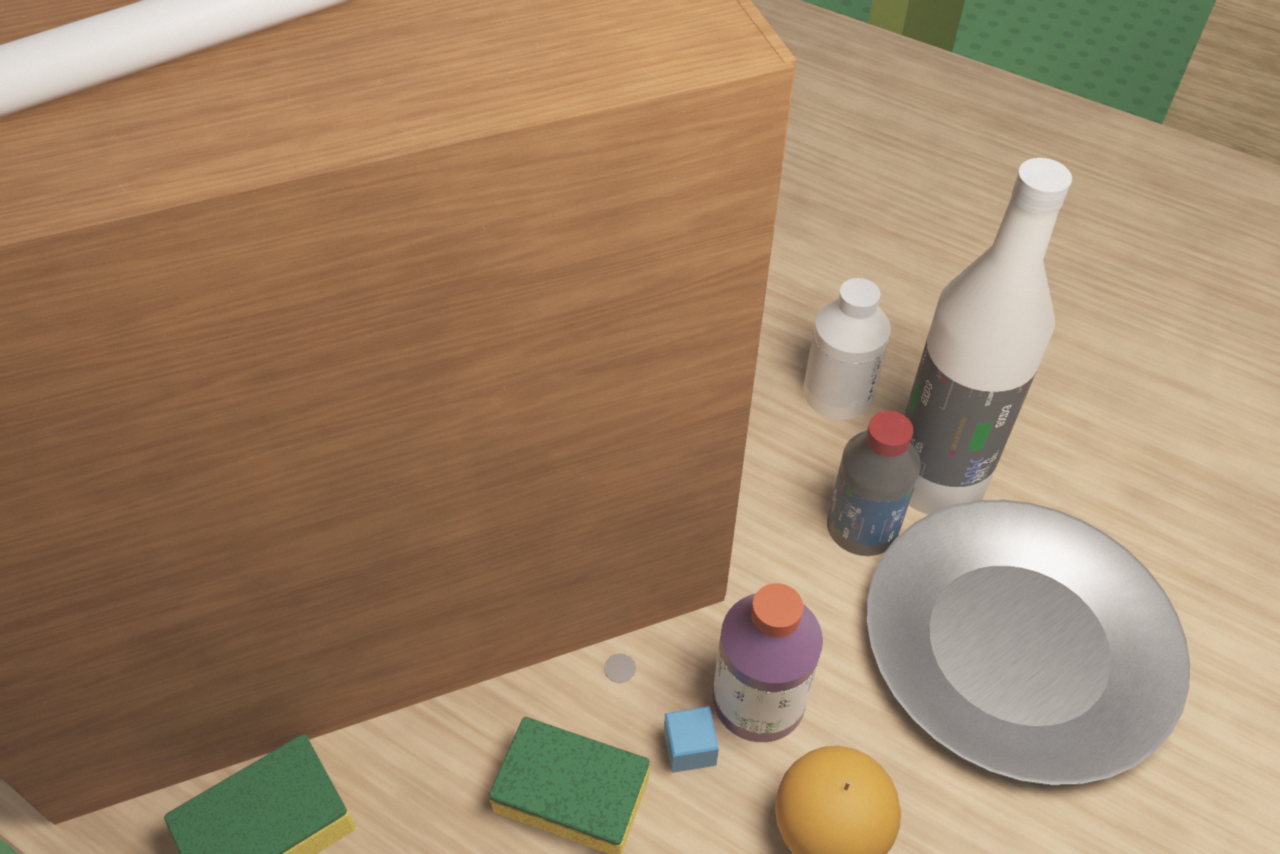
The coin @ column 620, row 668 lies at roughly 81 cm from the camera.
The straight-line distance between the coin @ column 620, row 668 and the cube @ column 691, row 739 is 8 cm.
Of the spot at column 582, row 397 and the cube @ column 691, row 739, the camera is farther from the cube @ column 691, row 739.
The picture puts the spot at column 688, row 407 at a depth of 65 cm.
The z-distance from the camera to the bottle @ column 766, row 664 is 71 cm.
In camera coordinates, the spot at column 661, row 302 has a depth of 58 cm.
